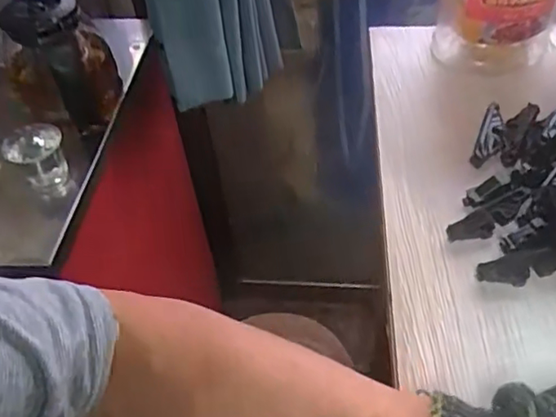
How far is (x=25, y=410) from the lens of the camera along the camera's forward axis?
30.1 cm

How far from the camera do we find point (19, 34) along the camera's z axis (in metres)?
0.59

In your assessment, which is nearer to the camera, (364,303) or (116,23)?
(116,23)

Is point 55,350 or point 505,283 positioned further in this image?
point 505,283

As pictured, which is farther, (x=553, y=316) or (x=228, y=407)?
(x=553, y=316)

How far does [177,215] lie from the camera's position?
1246mm

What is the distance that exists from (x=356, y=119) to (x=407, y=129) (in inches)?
32.22

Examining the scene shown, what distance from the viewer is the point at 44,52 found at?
58.3 cm

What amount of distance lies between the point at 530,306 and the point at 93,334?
28.7cm

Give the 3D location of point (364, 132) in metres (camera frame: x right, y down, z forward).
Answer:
(0.204, -0.178, 1.409)

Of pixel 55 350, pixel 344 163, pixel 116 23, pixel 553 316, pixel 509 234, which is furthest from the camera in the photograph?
pixel 344 163

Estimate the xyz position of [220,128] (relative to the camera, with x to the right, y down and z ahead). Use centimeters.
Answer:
(-13.4, -18.7, 145.0)

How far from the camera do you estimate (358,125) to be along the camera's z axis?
4.575ft

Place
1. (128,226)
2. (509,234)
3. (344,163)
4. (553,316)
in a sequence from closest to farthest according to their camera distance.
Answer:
(553,316)
(509,234)
(128,226)
(344,163)

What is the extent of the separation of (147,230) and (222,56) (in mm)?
487

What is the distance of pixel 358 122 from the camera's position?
1390 millimetres

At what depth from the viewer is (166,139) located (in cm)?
104.8

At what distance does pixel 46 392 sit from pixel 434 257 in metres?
0.28

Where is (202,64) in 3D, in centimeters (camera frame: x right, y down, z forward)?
(-11.8, -22.7, 97.6)

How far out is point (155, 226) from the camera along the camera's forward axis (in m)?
1.24

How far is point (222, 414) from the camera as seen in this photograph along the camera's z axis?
1.077 feet

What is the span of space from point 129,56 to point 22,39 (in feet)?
0.89

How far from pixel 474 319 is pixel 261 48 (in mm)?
526
